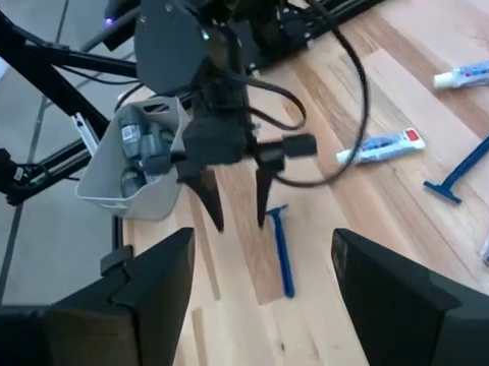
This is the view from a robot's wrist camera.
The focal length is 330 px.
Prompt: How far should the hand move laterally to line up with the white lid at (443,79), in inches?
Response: Right by 10.1 in

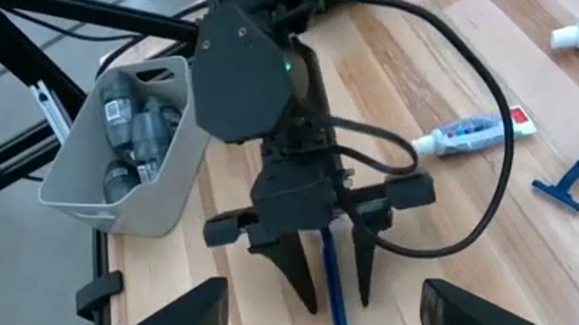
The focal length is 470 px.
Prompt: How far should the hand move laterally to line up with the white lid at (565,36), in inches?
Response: Right by 9.5 in

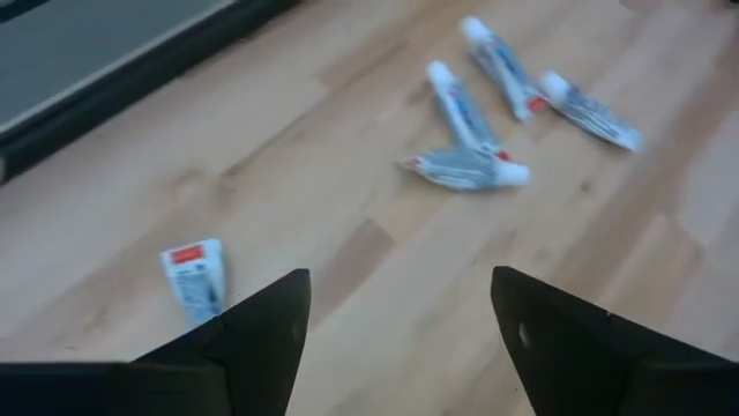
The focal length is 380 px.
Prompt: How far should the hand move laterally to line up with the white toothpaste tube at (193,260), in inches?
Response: Left by 5.0 in

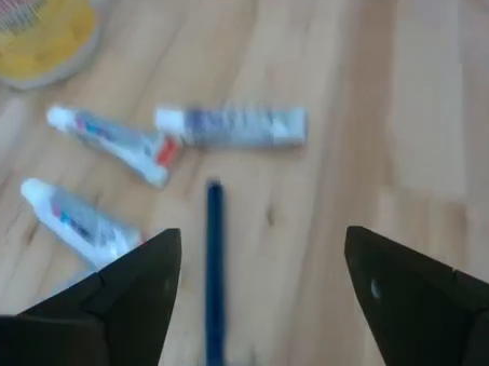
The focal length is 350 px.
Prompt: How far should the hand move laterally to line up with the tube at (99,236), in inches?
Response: Left by 3.6 in

